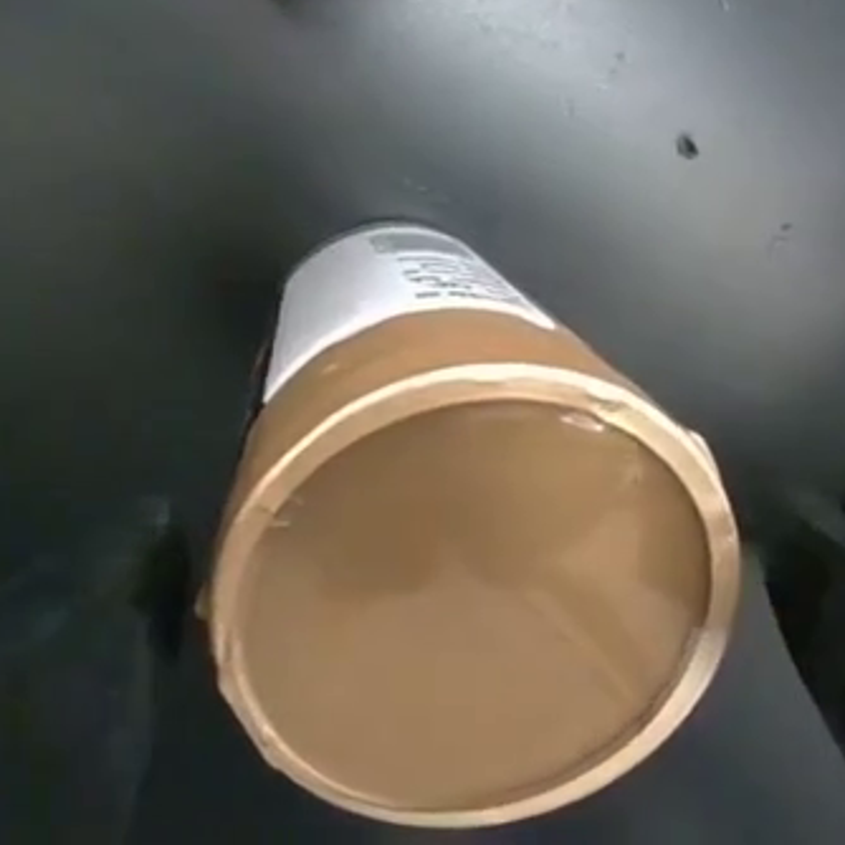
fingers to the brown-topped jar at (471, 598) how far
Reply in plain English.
Straight-line range from the fingertips to the brown-topped jar at (471, 598): 1.2 cm.
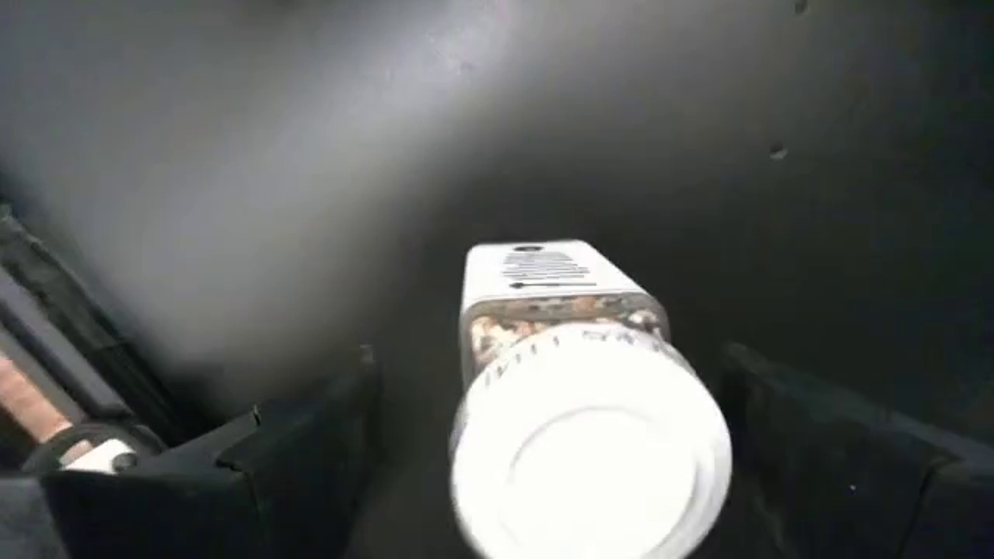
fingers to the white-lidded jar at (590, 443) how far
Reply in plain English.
Straight-line range from the fingertips to the white-lidded jar at (590, 443): 3.2 cm.
